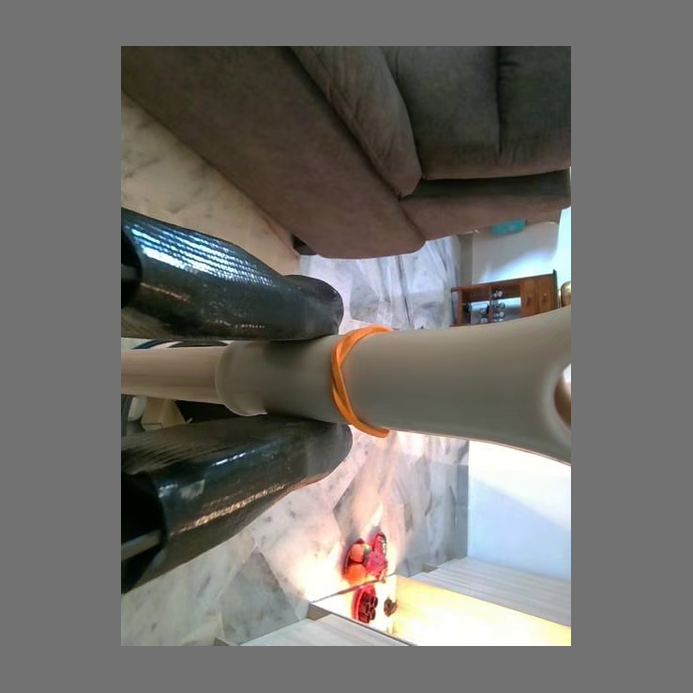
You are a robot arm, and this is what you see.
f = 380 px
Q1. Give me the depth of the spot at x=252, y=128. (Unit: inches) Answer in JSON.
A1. {"value_in": 32}

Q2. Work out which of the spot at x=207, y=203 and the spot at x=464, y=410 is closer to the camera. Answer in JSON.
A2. {"value": "spot at x=464, y=410"}

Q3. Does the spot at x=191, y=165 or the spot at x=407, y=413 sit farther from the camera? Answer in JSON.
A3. {"value": "spot at x=191, y=165"}

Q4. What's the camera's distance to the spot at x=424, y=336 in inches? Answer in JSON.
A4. {"value_in": 3}

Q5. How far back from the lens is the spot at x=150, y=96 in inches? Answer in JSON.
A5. {"value_in": 31}

